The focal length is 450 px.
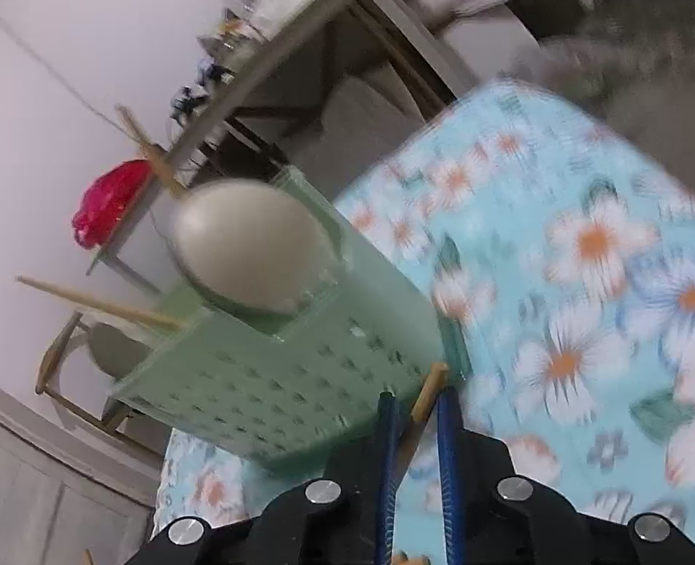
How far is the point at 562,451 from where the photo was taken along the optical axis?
166mm

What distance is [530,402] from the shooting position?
193mm

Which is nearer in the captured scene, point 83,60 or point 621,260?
point 621,260

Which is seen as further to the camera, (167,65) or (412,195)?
(167,65)

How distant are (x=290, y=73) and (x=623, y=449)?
6.475ft

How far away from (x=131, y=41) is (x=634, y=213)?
2576 mm

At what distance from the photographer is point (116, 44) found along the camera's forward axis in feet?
6.526

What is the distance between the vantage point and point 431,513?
19.6 cm

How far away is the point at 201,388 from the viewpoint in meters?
0.229

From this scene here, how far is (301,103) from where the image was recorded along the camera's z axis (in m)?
1.899

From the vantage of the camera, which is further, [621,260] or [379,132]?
[379,132]

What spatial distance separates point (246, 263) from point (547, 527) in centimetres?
12.0

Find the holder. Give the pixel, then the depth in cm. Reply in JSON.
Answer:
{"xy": [287, 383], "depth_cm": 22.8}

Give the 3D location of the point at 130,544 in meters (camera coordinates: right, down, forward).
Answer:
(-0.976, 1.090, 1.518)

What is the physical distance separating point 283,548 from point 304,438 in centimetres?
21.1

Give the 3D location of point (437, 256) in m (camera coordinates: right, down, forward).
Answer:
(0.062, -0.018, 0.308)

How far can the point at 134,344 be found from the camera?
253mm

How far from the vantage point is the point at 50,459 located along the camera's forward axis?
1.449 meters
